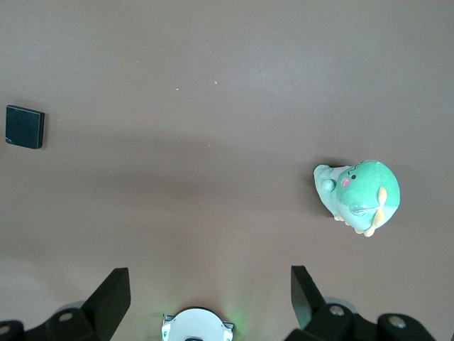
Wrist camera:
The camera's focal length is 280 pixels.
To fit around the phone, the fingers should spread 78 millimeters.
